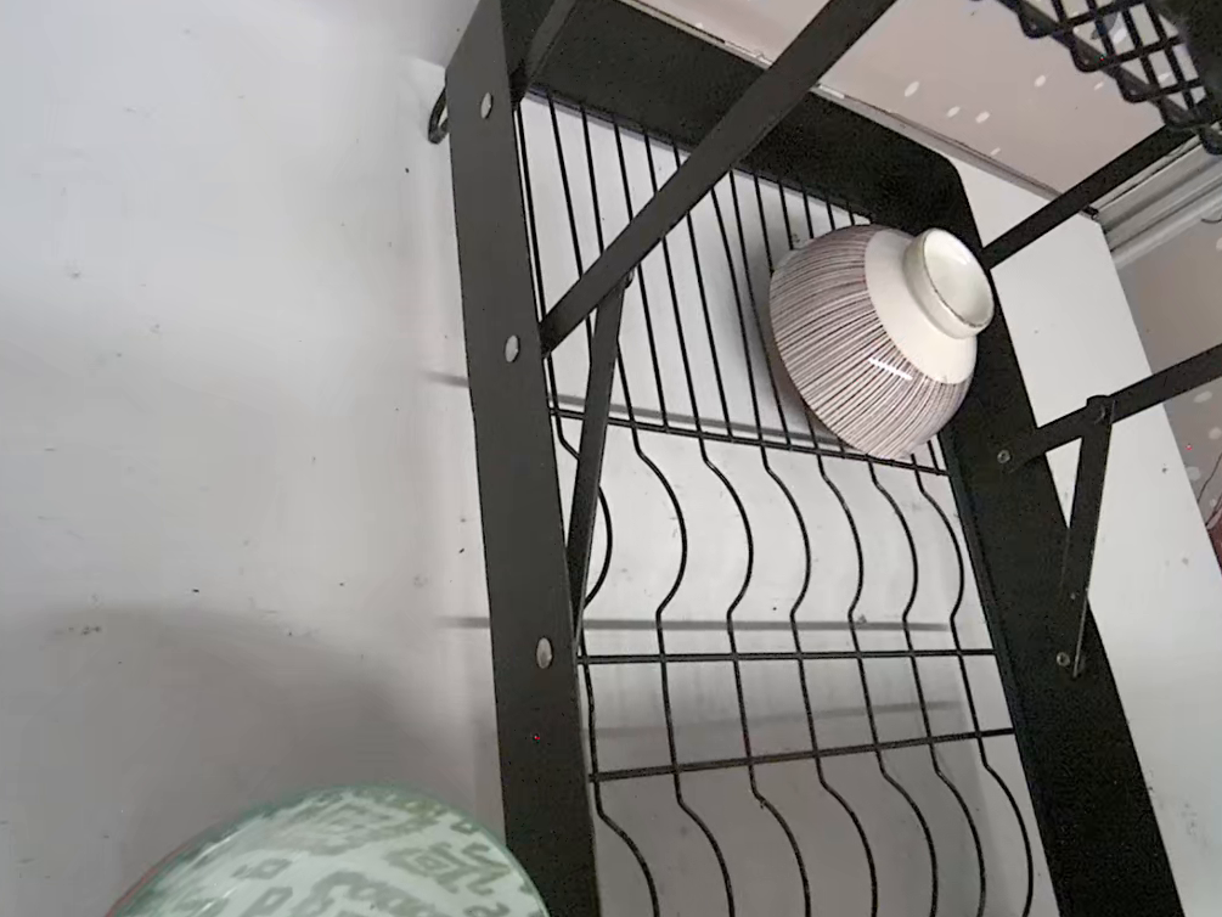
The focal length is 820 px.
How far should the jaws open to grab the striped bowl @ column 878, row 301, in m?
0.099 meters
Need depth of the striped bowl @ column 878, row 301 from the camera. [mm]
364 millimeters
